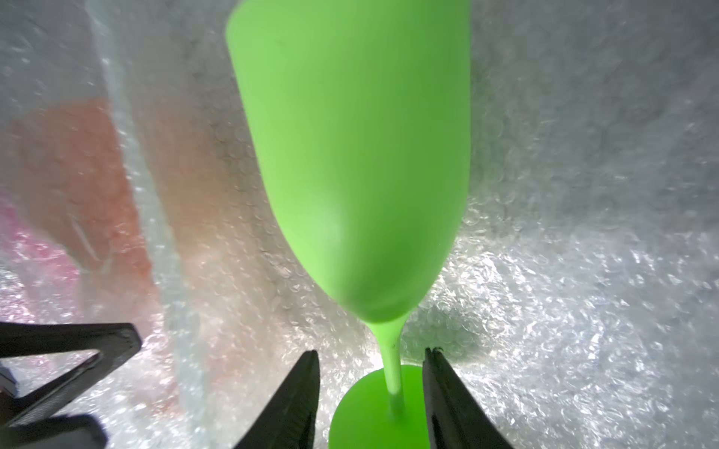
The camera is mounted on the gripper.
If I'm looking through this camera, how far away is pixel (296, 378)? 78 millimeters
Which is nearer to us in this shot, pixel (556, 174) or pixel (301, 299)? pixel (556, 174)
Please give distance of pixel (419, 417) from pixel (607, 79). 152 millimeters
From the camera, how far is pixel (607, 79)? 101 millimeters
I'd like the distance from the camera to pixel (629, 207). 106 millimeters
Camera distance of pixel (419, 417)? 109 millimeters
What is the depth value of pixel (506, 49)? 112 millimeters
